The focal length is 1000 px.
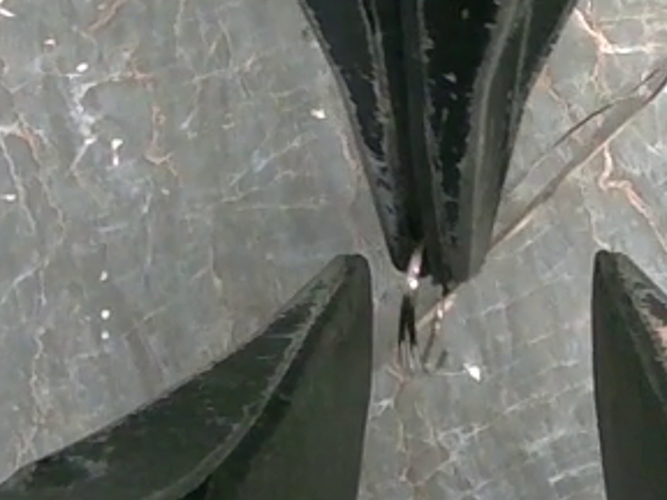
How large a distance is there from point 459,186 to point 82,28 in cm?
28.1

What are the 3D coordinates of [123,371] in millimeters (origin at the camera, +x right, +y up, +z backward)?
(-71, -42, -372)

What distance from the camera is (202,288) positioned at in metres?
0.367

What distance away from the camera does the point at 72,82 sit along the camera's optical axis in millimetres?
378

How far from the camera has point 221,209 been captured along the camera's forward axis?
367mm

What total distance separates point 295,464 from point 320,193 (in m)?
0.267

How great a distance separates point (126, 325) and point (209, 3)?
0.119 meters

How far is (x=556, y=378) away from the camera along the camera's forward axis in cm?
34.3

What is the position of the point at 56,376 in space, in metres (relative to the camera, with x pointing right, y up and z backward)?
(-0.095, -0.043, -0.377)

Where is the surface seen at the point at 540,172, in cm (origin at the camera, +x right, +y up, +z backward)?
(7.3, 2.7, -34.5)

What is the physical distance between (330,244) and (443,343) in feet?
0.174

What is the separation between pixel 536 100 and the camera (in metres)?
0.345

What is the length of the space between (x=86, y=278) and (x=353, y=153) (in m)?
0.105

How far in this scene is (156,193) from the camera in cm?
37.1

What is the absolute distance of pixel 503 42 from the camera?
0.362ft

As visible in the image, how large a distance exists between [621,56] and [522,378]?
0.387ft

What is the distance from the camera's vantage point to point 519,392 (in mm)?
345

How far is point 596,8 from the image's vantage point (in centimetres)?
34.1
